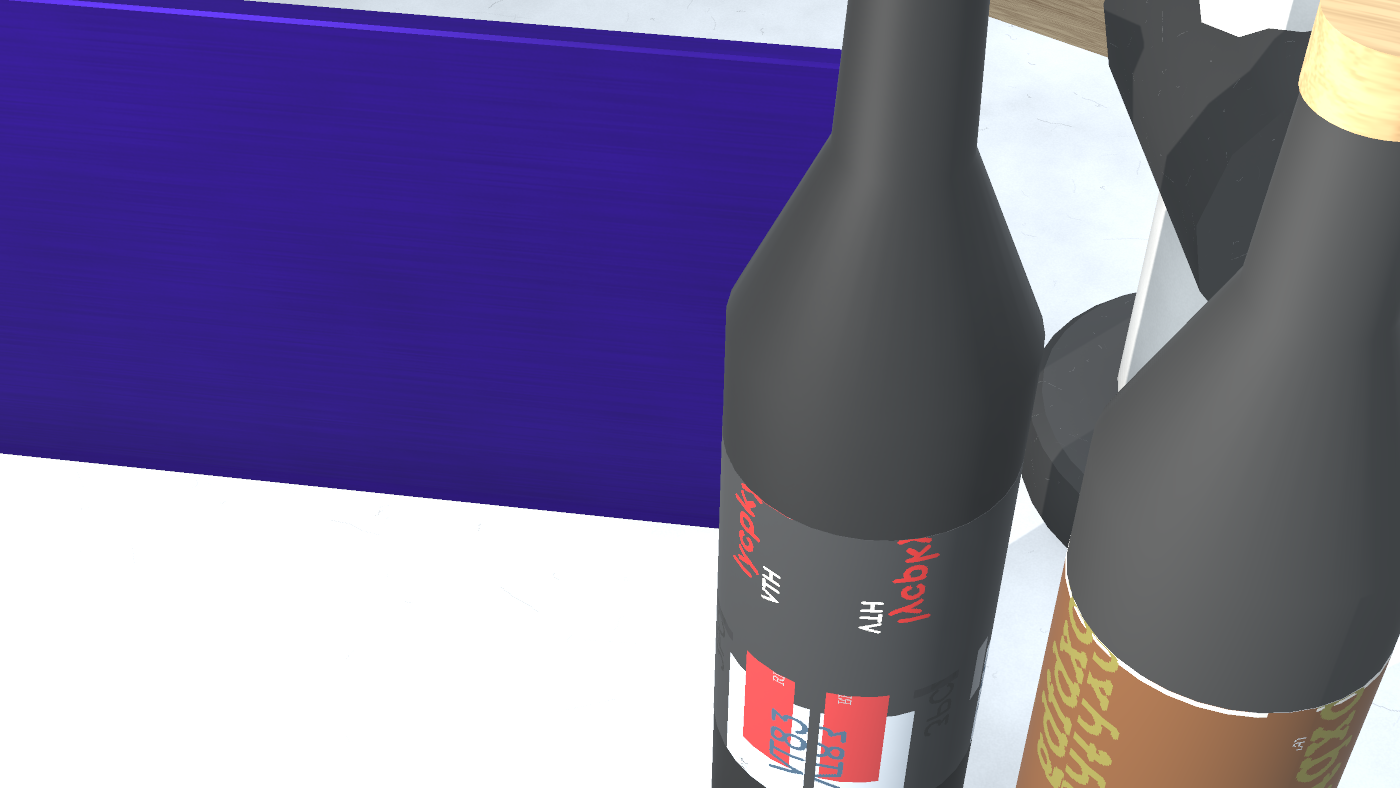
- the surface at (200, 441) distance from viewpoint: 64.8 cm
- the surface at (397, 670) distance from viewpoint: 60.2 cm
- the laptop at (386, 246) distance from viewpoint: 56.2 cm
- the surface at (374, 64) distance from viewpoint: 50.9 cm
